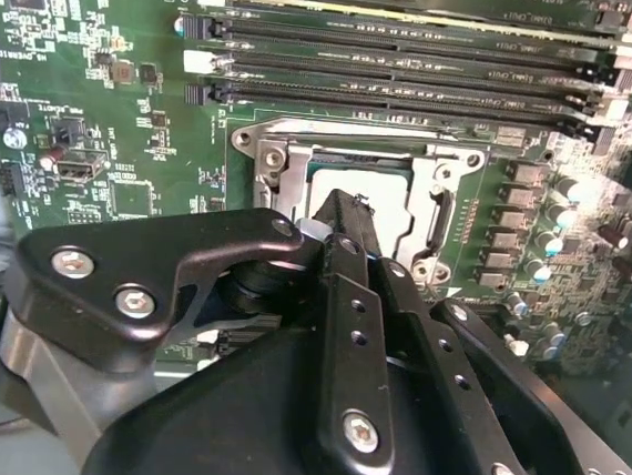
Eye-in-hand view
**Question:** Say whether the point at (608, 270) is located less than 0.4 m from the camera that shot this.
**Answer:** yes

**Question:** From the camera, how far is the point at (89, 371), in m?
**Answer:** 0.067 m

